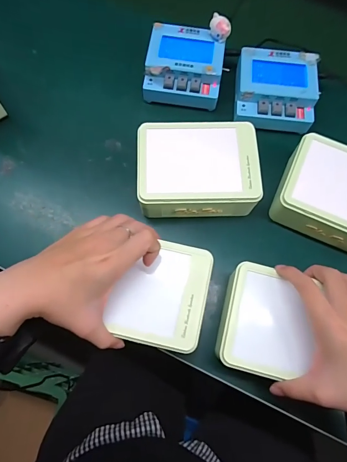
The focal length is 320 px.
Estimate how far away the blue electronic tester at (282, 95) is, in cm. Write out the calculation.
Edge pixels: (277, 49), (277, 131)
Actual size ≈ 11.0 cm
Apparent size = 131 − 49 = 82 px
Depth = focal length × actual size / apparent size = 320 × 11.0 / 82 = 42.9 cm
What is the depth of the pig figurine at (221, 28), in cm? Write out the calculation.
Edge pixels: (218, 13), (218, 41)
Actual size ≈ 3.7 cm
Apparent size = 41 − 13 = 28 px
Depth = focal length × actual size / apparent size = 320 × 3.7 / 28 = 42.3 cm
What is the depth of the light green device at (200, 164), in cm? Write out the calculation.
Edge pixels: (136, 171), (261, 171)
Actual size ≈ 15.1 cm
Apparent size = 261 − 136 = 125 px
Depth = focal length × actual size / apparent size = 320 × 15.1 / 125 = 38.7 cm
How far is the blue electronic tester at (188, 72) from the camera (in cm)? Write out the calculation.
Edge pixels: (189, 26), (178, 106)
Actual size ≈ 11.2 cm
Apparent size = √((189 − 178)² + (106 − 26)²) = 81 px
Depth = focal length × actual size / apparent size = 320 × 11.2 / 81 = 44.2 cm
